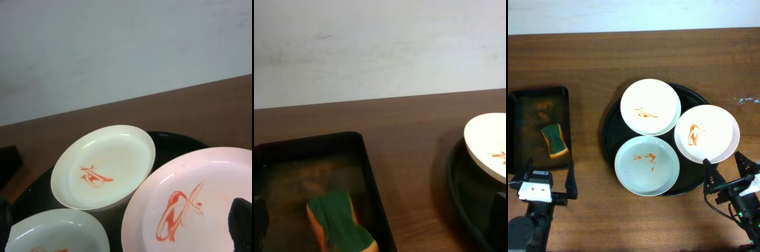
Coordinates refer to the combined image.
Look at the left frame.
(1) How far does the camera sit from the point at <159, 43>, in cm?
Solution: Around 57.3 centimetres.
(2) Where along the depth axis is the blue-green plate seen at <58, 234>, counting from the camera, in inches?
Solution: 12.1 inches or so.
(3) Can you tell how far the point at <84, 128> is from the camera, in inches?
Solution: The camera is 23.7 inches from the point at <84, 128>.
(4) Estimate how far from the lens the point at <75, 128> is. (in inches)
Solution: Depth: 24.5 inches.
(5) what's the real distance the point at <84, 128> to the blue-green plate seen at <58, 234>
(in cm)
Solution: Around 32.9 centimetres.
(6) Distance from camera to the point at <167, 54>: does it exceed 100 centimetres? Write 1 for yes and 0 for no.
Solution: 0
